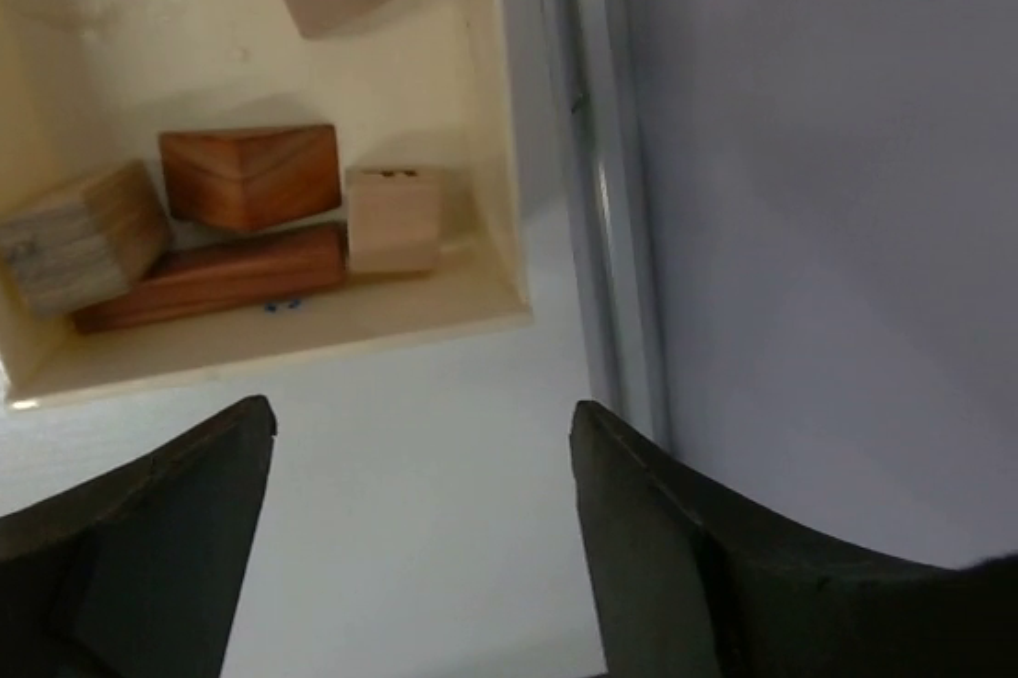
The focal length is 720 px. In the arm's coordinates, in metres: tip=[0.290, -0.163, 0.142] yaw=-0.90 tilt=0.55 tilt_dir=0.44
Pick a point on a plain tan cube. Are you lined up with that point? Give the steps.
Plain tan cube: at (395, 204)
Going straight down, the gripper lands at: (397, 307)
Error right in the image ≈ 0.002 m
Error up in the image ≈ 0.025 m
Image right, in the arm's axes = (cos(yaw), sin(yaw)) = (cos(-0.90), sin(-0.90)) = (0.622, -0.783)
Image up, in the arm's axes = (-sin(yaw), cos(yaw)) = (0.783, 0.622)
Move = error right × image right + error up × image up = 0.002 × (0.622, -0.783) + 0.025 × (0.783, 0.622) = (0.021, 0.014) m
New position = tip + move = (0.290, -0.163) + (0.021, 0.014) = (0.311, -0.149) m
Distance to move = √(0.021² + 0.014²) = 0.025 m
Lined up (within 0.02 m)? 0.025 ≥ 0.02, so no
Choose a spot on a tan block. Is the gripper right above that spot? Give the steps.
Tan block: at (76, 247)
Going straight down, the gripper lands at: (397, 307)
Error right in the image ≈ -0.087 m
Error up in the image ≈ 0.022 m
Image right, in the arm's axes = (cos(yaw), sin(yaw)) = (cos(-0.90), sin(-0.90)) = (0.622, -0.783)
Image up, in the arm's axes = (-sin(yaw), cos(yaw)) = (0.783, 0.622)
Move = error right × image right + error up × image up = -0.087 × (0.622, -0.783) + 0.022 × (0.783, 0.622) = (-0.037, 0.082) m
New position = tip + move = (0.290, -0.163) + (-0.037, 0.082) = (0.253, -0.081) m
Distance to move = √((-0.037)² + 0.082²) = 0.090 m
Lined up (within 0.02 m)? 0.090 ≥ 0.02, so no
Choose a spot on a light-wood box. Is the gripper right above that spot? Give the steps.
Light-wood box: at (45, 61)
Going straight down, the gripper lands at: (397, 307)
Error right in the image ≈ -0.109 m
Error up in the image ≈ 0.070 m
Image right, in the arm's axes = (cos(yaw), sin(yaw)) = (cos(-0.90), sin(-0.90)) = (0.622, -0.783)
Image up, in the arm's axes = (-sin(yaw), cos(yaw)) = (0.783, 0.622)
Move = error right × image right + error up × image up = -0.109 × (0.622, -0.783) + 0.070 × (0.783, 0.622) = (-0.013, 0.129) m
New position = tip + move = (0.290, -0.163) + (-0.013, 0.129) = (0.277, -0.034) m
Distance to move = √((-0.013)² + 0.129²) = 0.130 m
Lined up (within 0.02 m)? 0.130 ≥ 0.02, so no
